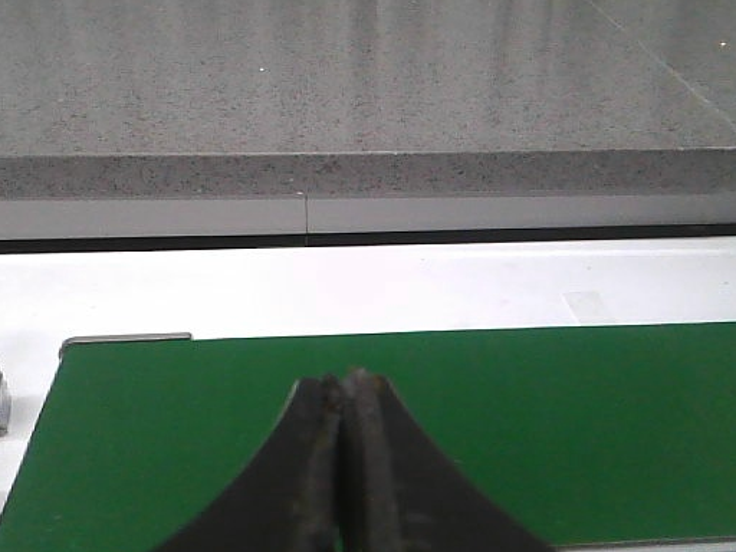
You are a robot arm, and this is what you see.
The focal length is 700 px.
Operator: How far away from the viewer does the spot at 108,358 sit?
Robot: 0.417 m.
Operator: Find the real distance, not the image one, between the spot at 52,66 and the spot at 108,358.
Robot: 0.427 m.
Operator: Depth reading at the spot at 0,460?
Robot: 0.439 m.
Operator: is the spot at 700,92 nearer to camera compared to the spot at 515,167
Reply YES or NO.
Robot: NO.
